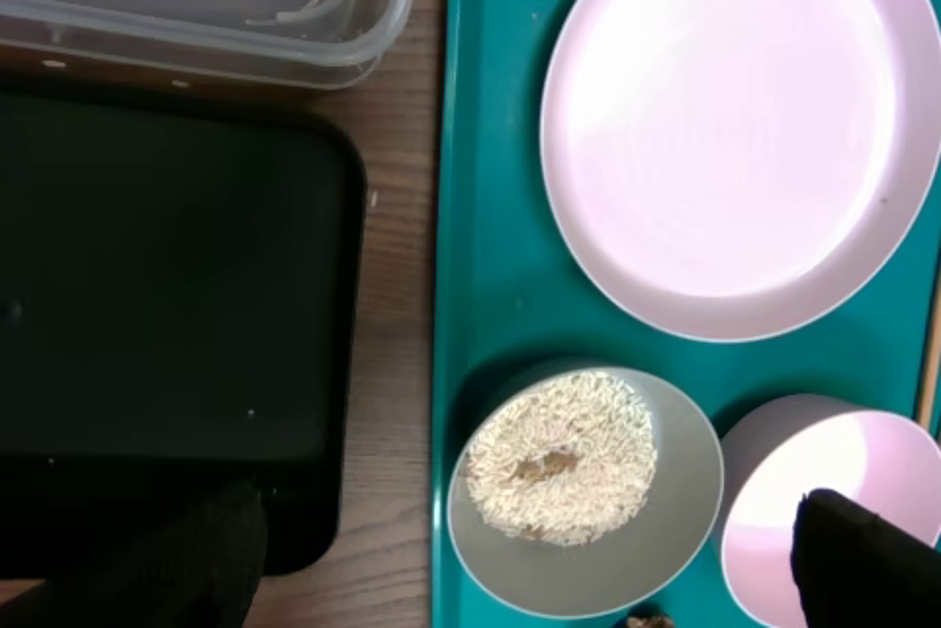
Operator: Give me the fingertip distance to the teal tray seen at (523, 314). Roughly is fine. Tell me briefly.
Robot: Around 0.20 m, I'd say.
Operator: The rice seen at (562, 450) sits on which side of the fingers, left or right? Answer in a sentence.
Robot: The answer is right.
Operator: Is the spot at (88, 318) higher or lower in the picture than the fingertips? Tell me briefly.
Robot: In the picture, the spot at (88, 318) appears higher than the fingertips.
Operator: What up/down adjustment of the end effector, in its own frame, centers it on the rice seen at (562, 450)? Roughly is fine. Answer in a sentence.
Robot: Go 0.12 m down.
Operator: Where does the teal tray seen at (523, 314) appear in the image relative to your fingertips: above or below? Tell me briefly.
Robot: In the image, the teal tray seen at (523, 314) is above the fingertips.
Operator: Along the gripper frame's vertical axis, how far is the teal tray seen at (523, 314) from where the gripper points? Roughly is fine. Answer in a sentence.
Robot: The gripper should go 0.07 m down.
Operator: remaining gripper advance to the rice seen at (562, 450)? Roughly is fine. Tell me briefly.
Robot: 0.16 m.
